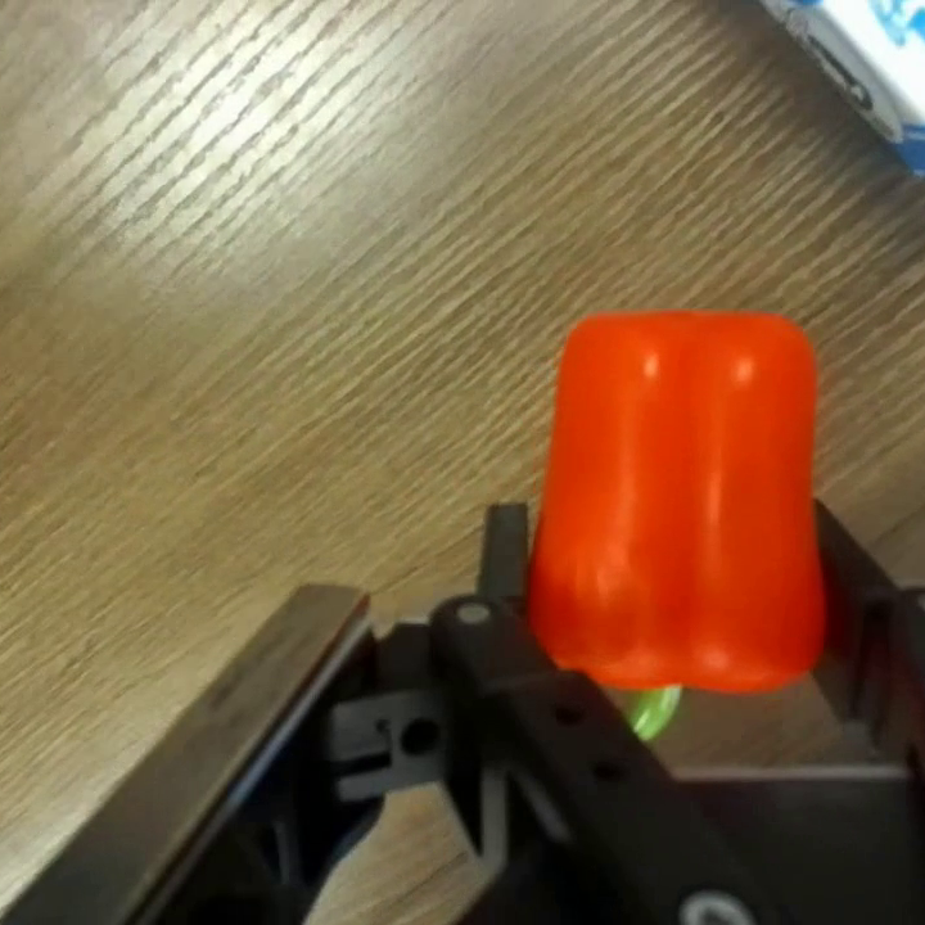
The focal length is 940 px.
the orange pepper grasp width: 1.7 in
